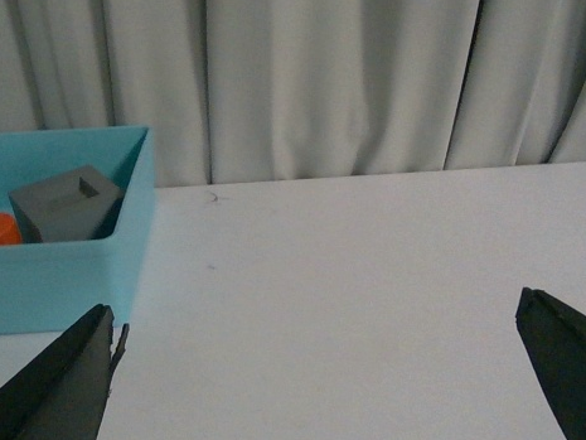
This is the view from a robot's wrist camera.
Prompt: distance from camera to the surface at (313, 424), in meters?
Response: 0.377

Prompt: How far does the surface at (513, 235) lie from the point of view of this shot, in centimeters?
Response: 58.0

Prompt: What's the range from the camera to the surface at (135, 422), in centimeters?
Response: 37.1

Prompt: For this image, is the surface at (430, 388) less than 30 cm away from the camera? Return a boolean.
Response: False

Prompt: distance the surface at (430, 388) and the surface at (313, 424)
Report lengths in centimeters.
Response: 9.9

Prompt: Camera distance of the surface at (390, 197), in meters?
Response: 0.642

